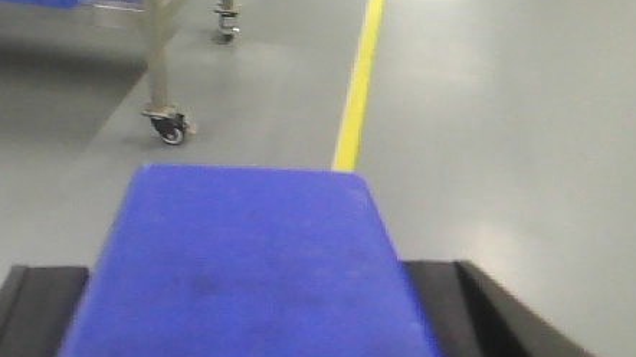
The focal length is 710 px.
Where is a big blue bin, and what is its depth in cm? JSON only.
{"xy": [249, 346], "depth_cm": 8.0}
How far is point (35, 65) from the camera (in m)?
2.326
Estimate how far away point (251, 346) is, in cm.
8.0
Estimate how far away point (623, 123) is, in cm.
202.3
